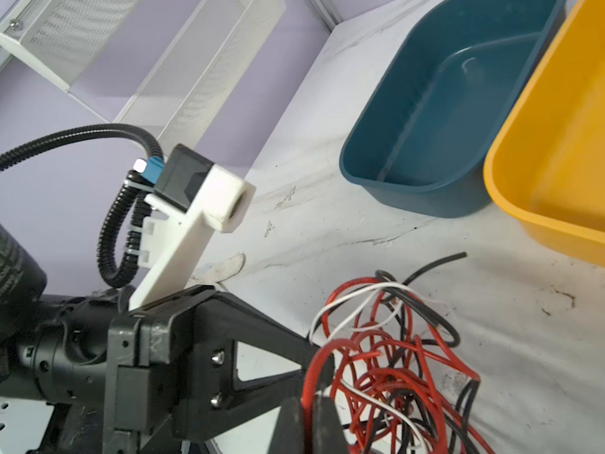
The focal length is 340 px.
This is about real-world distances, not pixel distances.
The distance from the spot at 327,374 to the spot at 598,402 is six inches.
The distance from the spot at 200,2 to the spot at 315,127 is twelve inches.
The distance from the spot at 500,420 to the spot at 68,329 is eleven inches.
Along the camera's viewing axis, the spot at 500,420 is nine inches out.
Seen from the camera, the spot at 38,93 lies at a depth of twenty inches.
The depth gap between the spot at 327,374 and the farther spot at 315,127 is sixteen inches.
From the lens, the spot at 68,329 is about seven inches away.
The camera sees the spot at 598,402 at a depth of eight inches.
